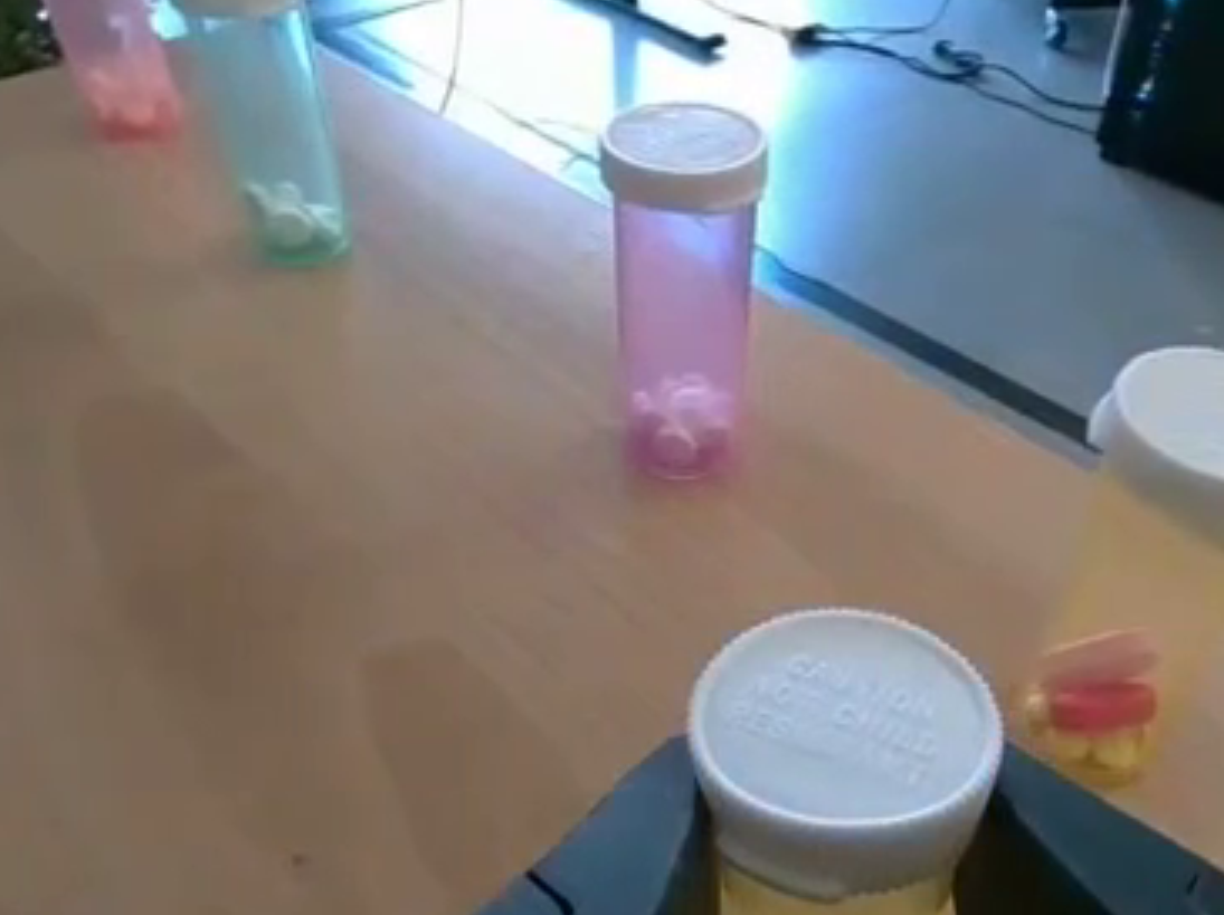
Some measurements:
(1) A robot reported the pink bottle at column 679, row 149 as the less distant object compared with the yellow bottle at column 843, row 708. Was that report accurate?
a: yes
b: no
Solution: b
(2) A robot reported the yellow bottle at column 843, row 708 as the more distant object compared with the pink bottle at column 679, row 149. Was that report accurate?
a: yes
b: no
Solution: b
